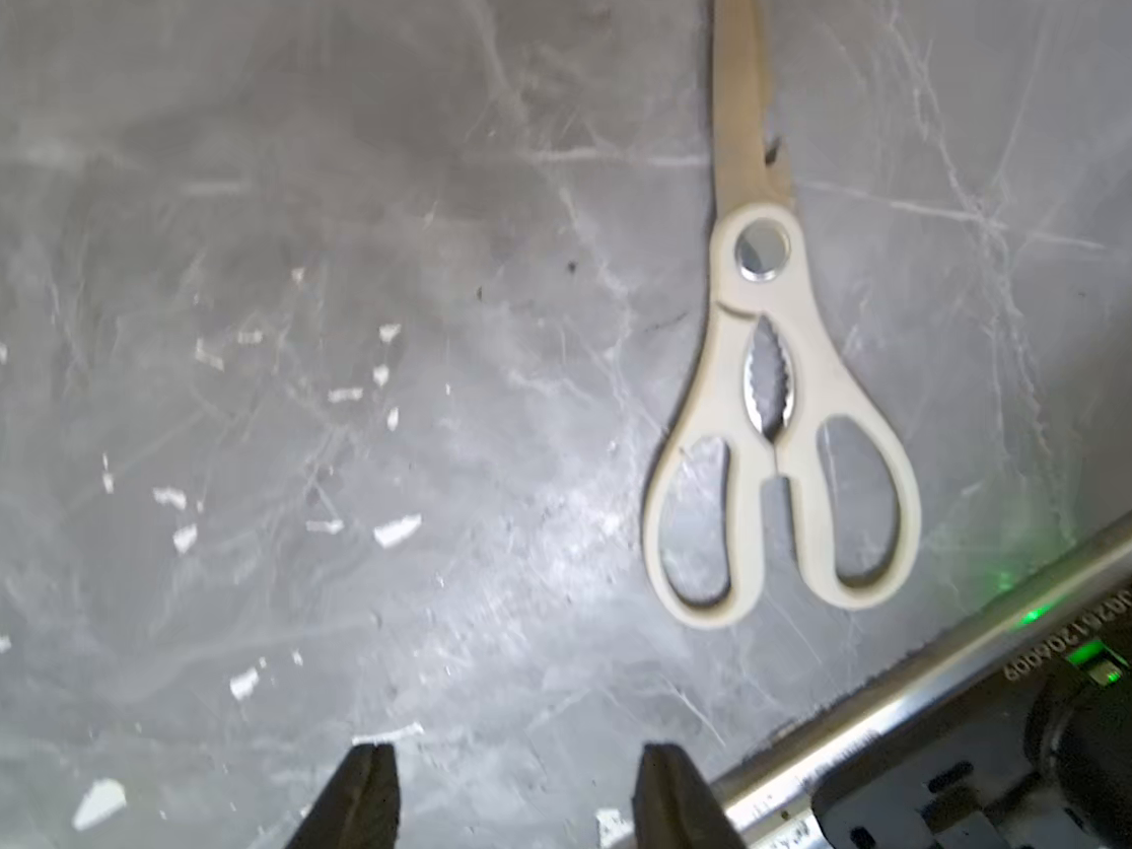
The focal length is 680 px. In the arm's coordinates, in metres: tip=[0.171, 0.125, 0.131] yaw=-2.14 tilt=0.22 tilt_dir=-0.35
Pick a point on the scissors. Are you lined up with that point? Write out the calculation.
Scissors: pixel (762, 284)
Going straight down, the gripper lands at: (520, 454)
Error right in the picture ≈ 0.069 m
Error up in the picture ≈ 0.052 m
Picture right, in the arm's axes = (cos(yaw), sin(yaw)) = (cos(-2.14), sin(-2.14)) = (-0.539, -0.842)
Picture up, in the arm's axes = (-sin(yaw), cos(yaw)) = (0.842, -0.539)
Move = error right * picture right + error up * picture up = 0.069 * (-0.539, -0.842) + 0.052 * (0.842, -0.539) = (0.007, -0.086) m
Goal = tip + move = (0.171, 0.125) + (0.007, -0.086) = (0.178, 0.039) m
Distance to move = sqrt(0.007^2 + (-0.086)^2) = 0.086 m
Lined up (within 0.02 m)? 0.086 >= 0.02, so no
